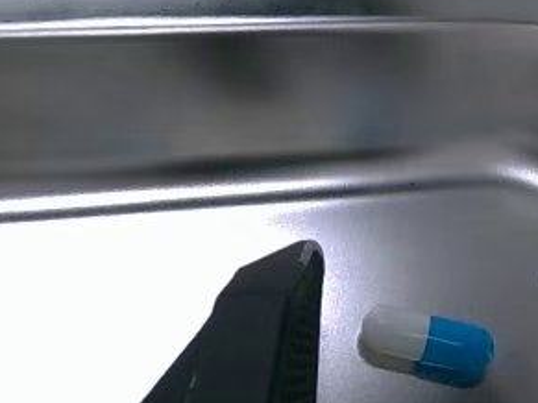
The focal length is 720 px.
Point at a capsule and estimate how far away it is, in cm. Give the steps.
Position in the image: (439, 350)
Edge pixels: (361, 333), (490, 359)
Size in the image = sqrt((490 - 361)^2 + (359 - 333)^2) = 132 px
Physical size ≈ 2.0 cm
Depth = focal length * physical size / size in the image = 720 * 2.0 / 132 = 10.9 cm
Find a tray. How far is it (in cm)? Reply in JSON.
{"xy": [36, 174], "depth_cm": 11.0}
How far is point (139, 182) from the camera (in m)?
0.11
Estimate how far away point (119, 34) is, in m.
0.10
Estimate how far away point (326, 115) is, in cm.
11.4
